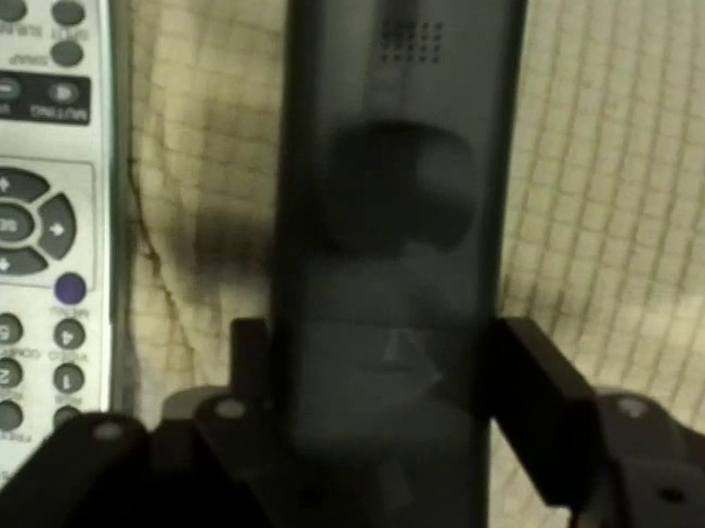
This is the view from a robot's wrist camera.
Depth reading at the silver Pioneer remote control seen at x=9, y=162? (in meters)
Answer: Estimated at 0.165 m.
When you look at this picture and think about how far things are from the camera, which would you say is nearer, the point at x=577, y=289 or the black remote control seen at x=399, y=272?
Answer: That's the black remote control seen at x=399, y=272.
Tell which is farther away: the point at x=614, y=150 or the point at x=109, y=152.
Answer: It would be the point at x=614, y=150.
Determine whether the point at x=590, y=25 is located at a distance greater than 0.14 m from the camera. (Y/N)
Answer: Y.
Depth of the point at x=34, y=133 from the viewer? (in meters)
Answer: About 0.164 m from the camera.
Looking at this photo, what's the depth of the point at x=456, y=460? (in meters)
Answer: Somewhere near 0.177 m.
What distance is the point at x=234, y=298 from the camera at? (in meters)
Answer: Estimated at 0.191 m.
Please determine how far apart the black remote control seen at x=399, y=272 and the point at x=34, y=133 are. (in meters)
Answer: It's about 0.084 m.
